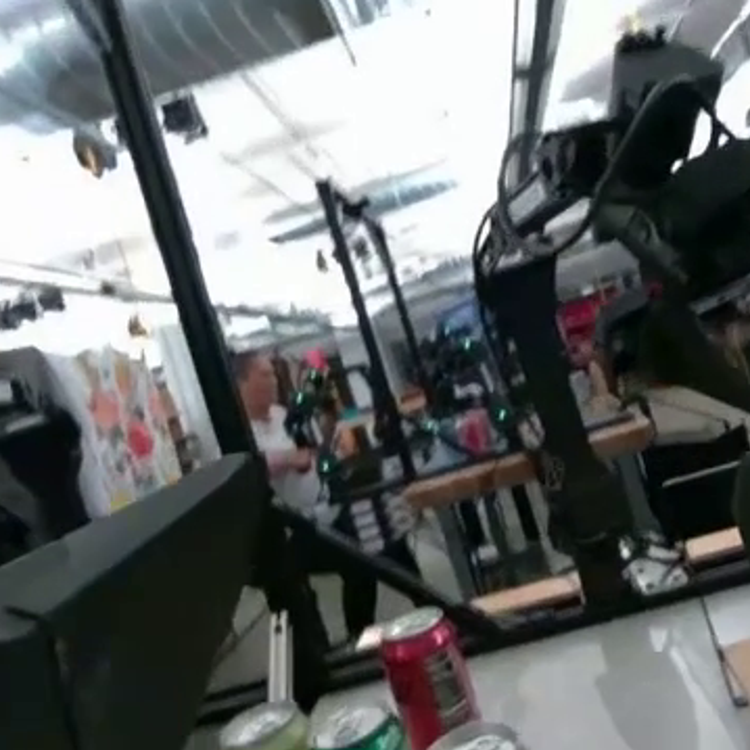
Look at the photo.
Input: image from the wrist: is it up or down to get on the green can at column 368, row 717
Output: Down.
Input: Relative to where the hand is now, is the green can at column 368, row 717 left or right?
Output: Left.
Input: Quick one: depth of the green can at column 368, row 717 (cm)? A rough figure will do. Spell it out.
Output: Forty-two centimetres.
